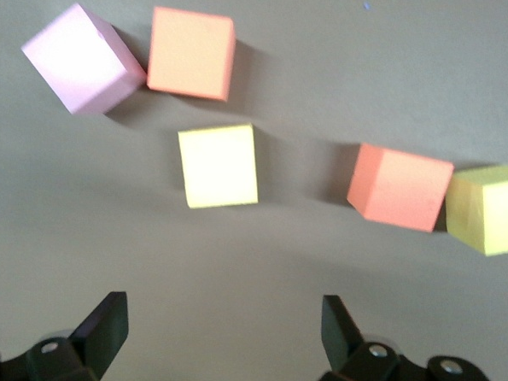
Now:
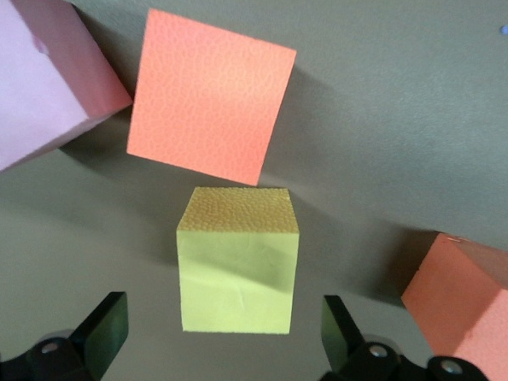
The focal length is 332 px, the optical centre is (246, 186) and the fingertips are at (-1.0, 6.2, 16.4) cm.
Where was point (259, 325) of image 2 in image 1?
[237, 196]
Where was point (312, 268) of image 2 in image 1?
[277, 181]
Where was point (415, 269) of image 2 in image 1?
[351, 174]
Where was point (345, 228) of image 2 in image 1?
[295, 148]
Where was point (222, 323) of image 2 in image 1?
[213, 198]
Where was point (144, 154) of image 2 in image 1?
[159, 85]
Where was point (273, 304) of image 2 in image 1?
[243, 178]
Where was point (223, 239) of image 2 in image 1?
[206, 135]
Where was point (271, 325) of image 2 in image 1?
[245, 195]
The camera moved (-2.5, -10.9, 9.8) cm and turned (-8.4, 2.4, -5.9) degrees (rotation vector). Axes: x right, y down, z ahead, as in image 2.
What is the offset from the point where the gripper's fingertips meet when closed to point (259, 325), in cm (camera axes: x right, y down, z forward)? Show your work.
In image 1: (237, 196)
Lens distortion: small
Without the rotation = (237, 196) rotated by (8.4, -2.4, 5.9) degrees = (224, 145)
Disparity in y = 145 - 325 = -180 px
Pixels from centre = 145 - 186 = -41 px
Depth = (focal length * move down - pixels from centre * move ahead) / disparity = (332 * (-10.9) - (-41) * 9.8) / (-180) = (-3618.8 - (-401.8)) / (-180) = -3217 / (-180) = 17.9 cm
Right of the camera = (x - centre x) * depth / focal length = (259 - 246) * 17.9 / 332 = 0.7 cm
Down from the camera = (y - centre y) * depth / focal length = (325 - 186) * 17.9 / 332 = 7.5 cm
From the fingertips = (right, down, depth) - fingertips = (0.7, 7.5, 17.9) - (-1.0, 6.2, 16.4) = (1.7, 1.3, 1.5) cm
Between the fingers? maybe
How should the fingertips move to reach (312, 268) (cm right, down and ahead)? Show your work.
In image 1: (277, 181)
Lens distortion: small
Without the rotation = (277, 181) rotated by (8.4, -2.4, 5.9) degrees = (266, 135)
Disparity in y = 135 - 268 = -133 px
Pixels from centre = 135 - 186 = -51 px
Depth = (focal length * move down - pixels from centre * move ahead) / disparity = (332 * (-10.9) - (-51) * 9.8) / (-133) = (-3618.8 - (-499.8)) / (-133) = -3119 / (-133) = 23.5 cm
Right of the camera = (x - centre x) * depth / focal length = (312 - 246) * 23.5 / 332 = 4.7 cm
Down from the camera = (y - centre y) * depth / focal length = (268 - 186) * 23.5 / 332 = 5.8 cm
From the fingertips = (right, down, depth) - fingertips = (4.7, 5.8, 23.5) - (-1.0, 6.2, 16.4) = (5.7, -0.4, 7.1) cm
Between the fingers? no
